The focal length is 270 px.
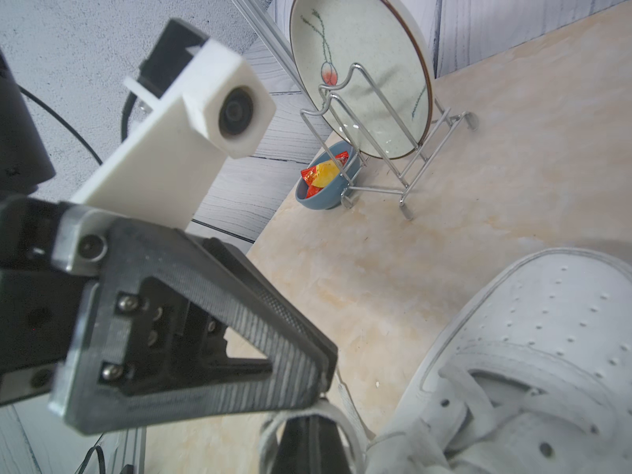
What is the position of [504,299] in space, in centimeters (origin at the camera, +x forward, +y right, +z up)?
(13.9, 9.8, -3.0)

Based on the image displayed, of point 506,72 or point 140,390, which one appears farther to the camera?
point 506,72

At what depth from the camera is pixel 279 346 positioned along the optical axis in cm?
7.4

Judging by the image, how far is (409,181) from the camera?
32.0cm

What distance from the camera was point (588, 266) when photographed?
0.12 meters

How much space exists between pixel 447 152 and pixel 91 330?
0.33 metres

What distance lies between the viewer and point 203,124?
9.6 centimetres

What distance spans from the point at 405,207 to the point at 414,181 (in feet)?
0.10

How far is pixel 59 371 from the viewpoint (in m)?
0.08

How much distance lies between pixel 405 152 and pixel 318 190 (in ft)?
0.48

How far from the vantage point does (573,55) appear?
26.3 centimetres

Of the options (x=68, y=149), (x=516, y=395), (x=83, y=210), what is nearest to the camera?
(x=83, y=210)

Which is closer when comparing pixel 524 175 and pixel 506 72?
pixel 524 175

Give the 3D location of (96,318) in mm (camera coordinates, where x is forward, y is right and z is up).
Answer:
(75, -64, -22)

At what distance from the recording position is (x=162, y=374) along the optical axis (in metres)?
0.08

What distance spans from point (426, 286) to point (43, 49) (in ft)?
2.14

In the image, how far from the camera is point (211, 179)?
4.49 inches
